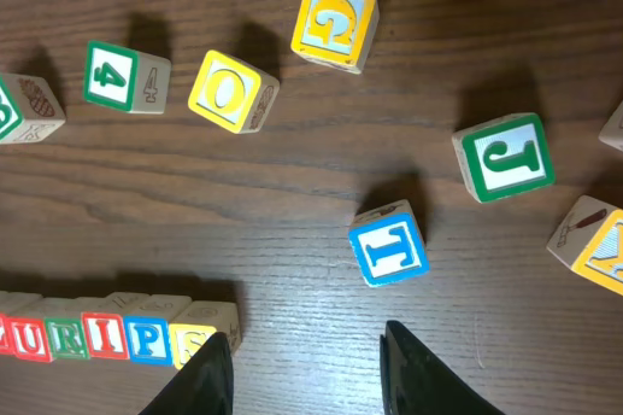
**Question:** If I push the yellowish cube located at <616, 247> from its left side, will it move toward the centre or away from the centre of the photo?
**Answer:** away from the centre

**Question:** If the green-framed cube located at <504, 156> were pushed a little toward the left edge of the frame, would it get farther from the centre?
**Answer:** no

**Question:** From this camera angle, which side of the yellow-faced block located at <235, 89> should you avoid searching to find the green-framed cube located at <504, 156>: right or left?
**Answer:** left

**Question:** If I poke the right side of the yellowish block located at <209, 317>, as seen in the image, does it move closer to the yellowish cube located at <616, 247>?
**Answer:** no

